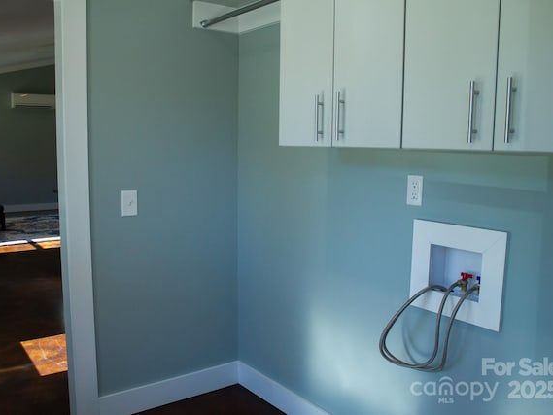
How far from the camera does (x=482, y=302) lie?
1.95 metres

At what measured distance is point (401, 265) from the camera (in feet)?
7.44

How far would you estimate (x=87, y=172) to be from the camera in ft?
8.65

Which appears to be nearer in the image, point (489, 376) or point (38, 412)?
point (489, 376)

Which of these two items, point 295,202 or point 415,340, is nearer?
point 415,340

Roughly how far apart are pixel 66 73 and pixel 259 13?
1029mm

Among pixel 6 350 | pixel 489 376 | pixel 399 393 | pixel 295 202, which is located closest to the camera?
pixel 489 376

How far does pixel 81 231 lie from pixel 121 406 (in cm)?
96

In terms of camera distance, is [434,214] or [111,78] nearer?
[434,214]

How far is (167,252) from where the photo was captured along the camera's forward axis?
2981 mm

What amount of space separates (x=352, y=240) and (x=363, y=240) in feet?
0.24

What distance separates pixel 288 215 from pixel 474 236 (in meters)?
1.11

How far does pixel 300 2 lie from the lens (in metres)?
2.16

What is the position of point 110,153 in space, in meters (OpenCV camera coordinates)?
(-0.82, -0.27, 2.72)

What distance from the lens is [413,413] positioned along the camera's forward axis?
2.26 metres

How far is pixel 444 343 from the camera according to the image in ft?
6.65

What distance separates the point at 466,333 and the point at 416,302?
24 cm

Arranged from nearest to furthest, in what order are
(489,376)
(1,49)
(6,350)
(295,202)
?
(489,376), (295,202), (6,350), (1,49)

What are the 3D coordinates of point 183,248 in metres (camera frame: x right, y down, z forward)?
(-0.51, 0.22, 3.04)

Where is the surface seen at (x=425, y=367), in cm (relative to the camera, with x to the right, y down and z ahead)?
(55, 60, 207)

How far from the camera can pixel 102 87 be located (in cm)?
267

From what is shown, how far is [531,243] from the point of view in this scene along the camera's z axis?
1.82 metres

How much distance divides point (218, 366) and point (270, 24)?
194 centimetres
